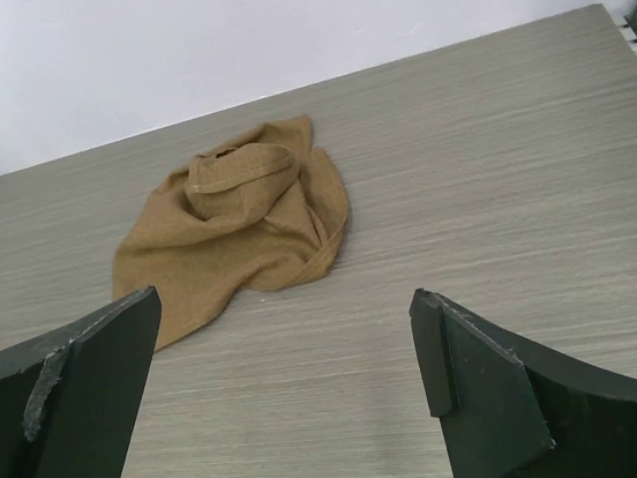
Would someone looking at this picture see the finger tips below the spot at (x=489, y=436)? No.
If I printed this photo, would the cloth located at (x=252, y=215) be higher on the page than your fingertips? Yes.
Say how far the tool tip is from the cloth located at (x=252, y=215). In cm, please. 31.6 cm.
